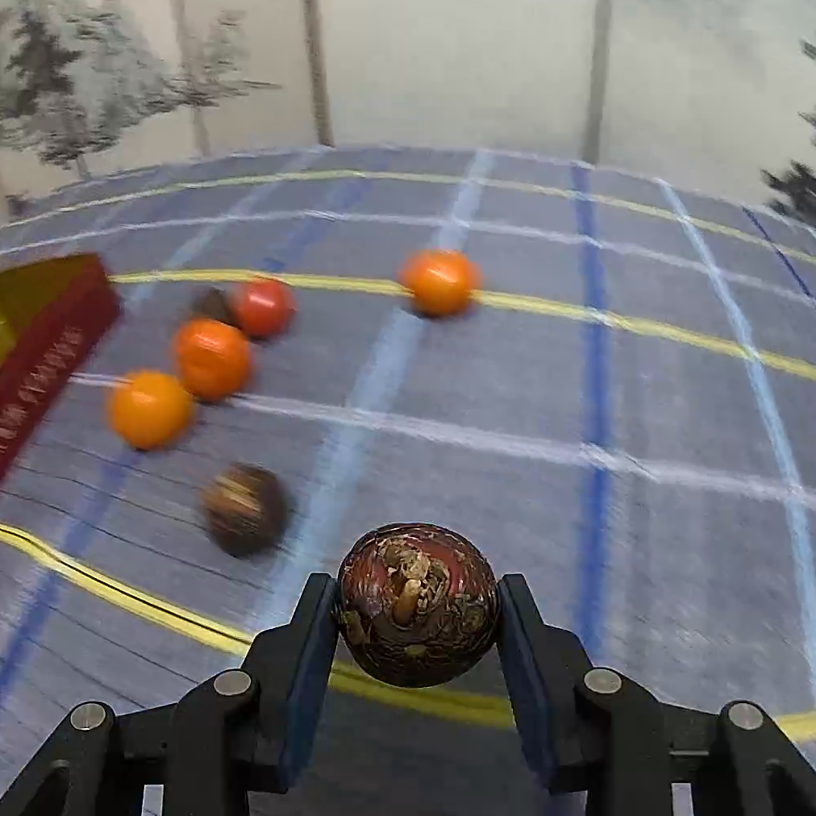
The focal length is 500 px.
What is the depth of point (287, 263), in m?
0.317
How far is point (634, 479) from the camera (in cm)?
19.2
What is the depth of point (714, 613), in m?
0.152
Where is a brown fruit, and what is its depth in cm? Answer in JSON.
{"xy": [415, 589], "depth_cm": 10.4}
